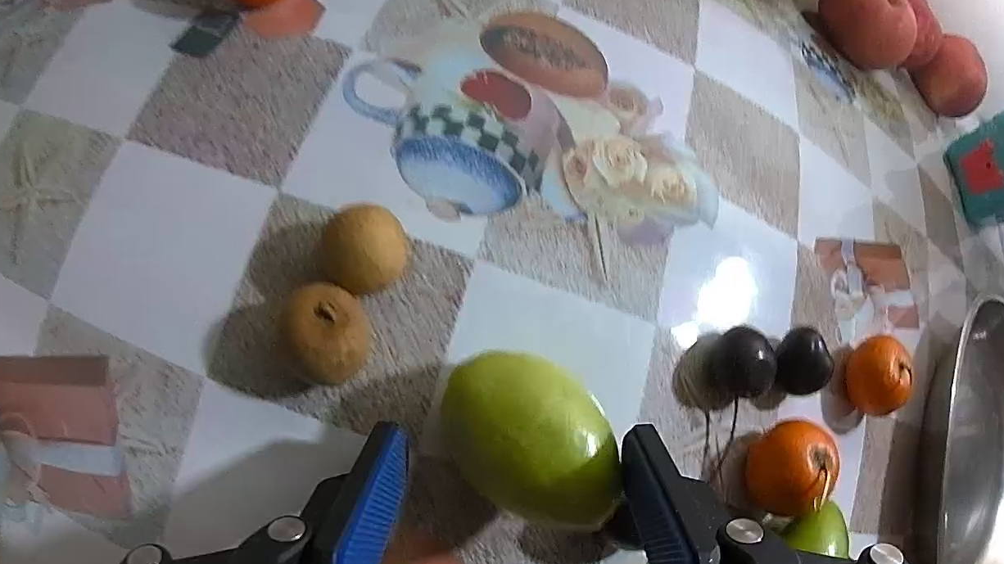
Input: Compared to 6 centimeters, is the green oval fruit at (530, 439) wider?
Output: no
Input: What distance is the green oval fruit at (530, 439) from the camera at? Give it in cm.
Output: 11.0 centimeters
